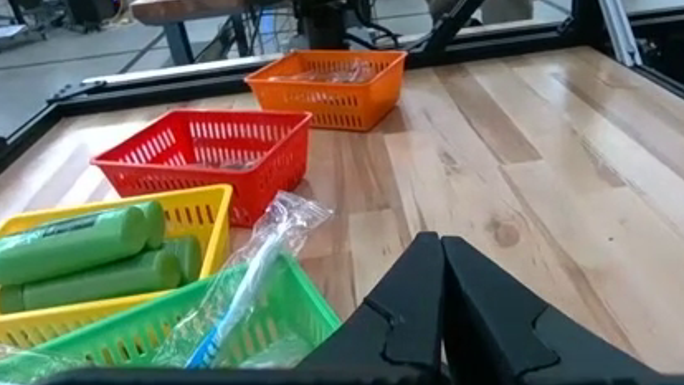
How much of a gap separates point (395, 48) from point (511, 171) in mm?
387

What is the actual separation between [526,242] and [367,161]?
20.1 cm

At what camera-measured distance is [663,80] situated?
597 mm

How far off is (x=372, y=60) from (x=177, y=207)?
0.345 meters

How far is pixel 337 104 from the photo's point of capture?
59.1cm

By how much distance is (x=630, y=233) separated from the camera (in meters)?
0.358

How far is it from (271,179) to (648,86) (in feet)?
1.454

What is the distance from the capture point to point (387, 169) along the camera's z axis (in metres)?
0.509

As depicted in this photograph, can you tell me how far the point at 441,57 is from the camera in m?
0.776

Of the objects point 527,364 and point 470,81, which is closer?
point 527,364

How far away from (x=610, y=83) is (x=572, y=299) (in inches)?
15.66

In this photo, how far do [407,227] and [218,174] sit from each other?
0.497 ft

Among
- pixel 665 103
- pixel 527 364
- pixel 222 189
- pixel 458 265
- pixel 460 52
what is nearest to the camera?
pixel 527 364

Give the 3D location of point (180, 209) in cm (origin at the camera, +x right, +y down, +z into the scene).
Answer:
(-11.5, 1.2, 40.1)

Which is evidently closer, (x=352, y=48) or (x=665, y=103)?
(x=665, y=103)

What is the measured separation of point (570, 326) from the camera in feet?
0.215

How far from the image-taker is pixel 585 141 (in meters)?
0.491

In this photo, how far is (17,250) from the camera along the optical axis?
0.345 m

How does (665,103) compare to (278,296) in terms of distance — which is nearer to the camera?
(278,296)

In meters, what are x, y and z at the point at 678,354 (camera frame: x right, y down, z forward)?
(0.179, 0.087, 0.270)

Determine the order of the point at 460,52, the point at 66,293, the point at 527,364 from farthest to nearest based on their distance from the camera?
the point at 460,52, the point at 66,293, the point at 527,364

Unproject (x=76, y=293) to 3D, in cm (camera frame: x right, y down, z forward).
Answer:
(-15.7, 6.0, 33.7)

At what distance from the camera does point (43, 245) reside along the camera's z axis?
34.5 centimetres
